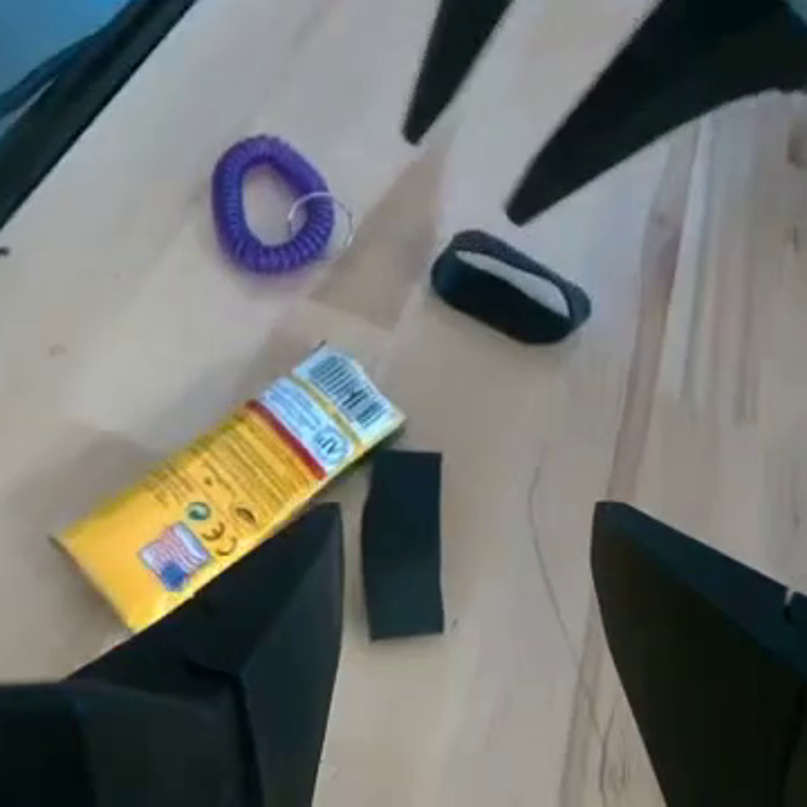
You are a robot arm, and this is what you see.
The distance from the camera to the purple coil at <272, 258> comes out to 9.7 inches.
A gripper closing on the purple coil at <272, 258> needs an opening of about 1.6 inches.
